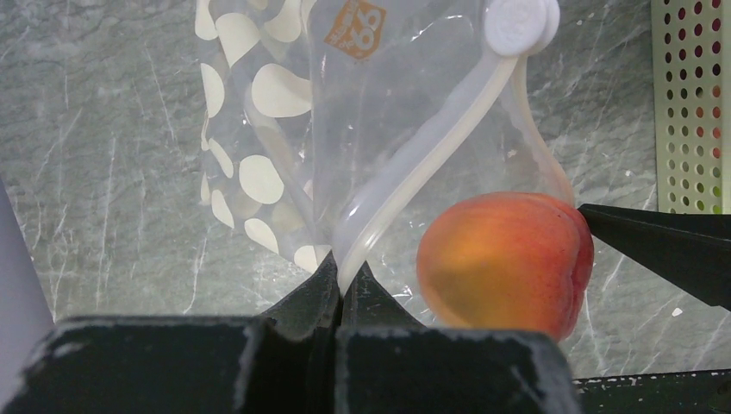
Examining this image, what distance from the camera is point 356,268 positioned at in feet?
0.379

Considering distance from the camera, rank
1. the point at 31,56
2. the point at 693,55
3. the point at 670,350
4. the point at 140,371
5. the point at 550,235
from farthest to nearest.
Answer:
1. the point at 670,350
2. the point at 31,56
3. the point at 693,55
4. the point at 550,235
5. the point at 140,371

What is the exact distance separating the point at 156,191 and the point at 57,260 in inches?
5.73

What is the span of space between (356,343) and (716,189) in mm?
362

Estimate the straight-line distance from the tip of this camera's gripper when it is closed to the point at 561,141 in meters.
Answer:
0.283

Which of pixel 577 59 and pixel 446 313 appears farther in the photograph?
pixel 577 59

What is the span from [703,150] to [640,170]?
0.065 m

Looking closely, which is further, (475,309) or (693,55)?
(693,55)

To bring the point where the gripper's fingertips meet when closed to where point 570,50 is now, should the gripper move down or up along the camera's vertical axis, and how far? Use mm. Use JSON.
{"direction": "up", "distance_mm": 157}

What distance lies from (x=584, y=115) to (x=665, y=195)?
0.345 ft

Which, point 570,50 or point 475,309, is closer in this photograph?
point 475,309

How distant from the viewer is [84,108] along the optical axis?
1.173 ft

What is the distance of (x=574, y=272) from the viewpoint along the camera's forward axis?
142 mm

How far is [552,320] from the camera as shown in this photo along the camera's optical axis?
135mm

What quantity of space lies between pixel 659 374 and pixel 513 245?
0.407m

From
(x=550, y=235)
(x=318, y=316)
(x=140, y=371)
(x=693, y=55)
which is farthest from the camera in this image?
(x=693, y=55)

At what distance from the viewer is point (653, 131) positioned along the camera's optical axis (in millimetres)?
338

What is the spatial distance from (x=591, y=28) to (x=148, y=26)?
0.395m

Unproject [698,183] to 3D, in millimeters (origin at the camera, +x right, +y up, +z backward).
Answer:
(269, 21, -296)

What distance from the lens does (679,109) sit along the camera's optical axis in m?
0.299

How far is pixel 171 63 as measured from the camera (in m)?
0.343

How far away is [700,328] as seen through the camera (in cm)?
38.3

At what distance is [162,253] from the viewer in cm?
39.2

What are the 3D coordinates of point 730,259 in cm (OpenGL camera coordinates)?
(12.4, -1.7, -12.5)

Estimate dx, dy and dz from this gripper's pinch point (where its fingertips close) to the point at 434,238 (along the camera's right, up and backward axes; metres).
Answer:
(0.036, 0.005, -0.011)

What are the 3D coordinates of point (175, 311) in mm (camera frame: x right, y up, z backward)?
(-209, -113, -409)

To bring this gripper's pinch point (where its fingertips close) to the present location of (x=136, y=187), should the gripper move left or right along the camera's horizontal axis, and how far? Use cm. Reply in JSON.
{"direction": "left", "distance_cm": 22.5}
